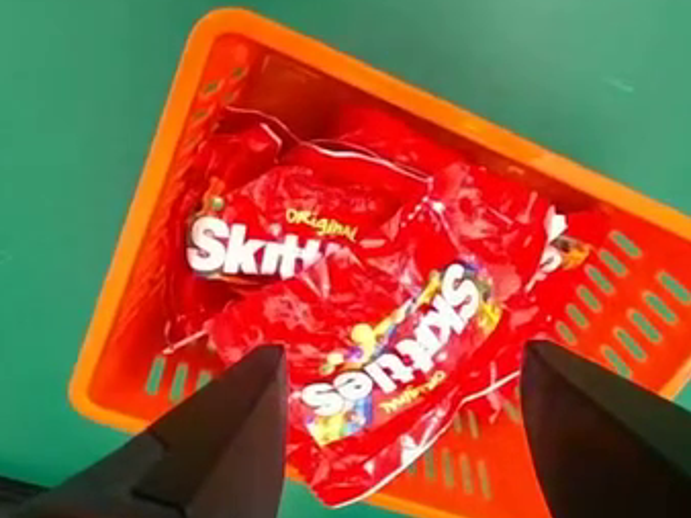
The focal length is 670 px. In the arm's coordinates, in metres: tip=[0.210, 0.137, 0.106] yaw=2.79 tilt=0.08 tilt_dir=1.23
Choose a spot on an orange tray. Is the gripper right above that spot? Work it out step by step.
Orange tray: at (647, 304)
Where the gripper would land: (376, 230)
Offset right in the picture ≈ 0.079 m
Offset up in the picture ≈ -0.026 m
Picture right, in the arm's axes = (cos(yaw), sin(yaw)) = (cos(2.79), sin(2.79)) = (-0.939, 0.344)
Picture up, in the arm's axes = (-sin(yaw), cos(yaw)) = (-0.344, -0.939)
Move = offset right * picture right + offset up * picture up = 0.079 * (-0.939, 0.344) + (-0.026) * (-0.344, -0.939) = (-0.065, 0.052) m
Target = tip + move = (0.210, 0.137) + (-0.065, 0.052) = (0.145, 0.189) m
Length of the move = sqrt((-0.065)^2 + 0.052^2) = 0.083 m
Lined up (within 0.02 m)? 0.083 >= 0.02, so no
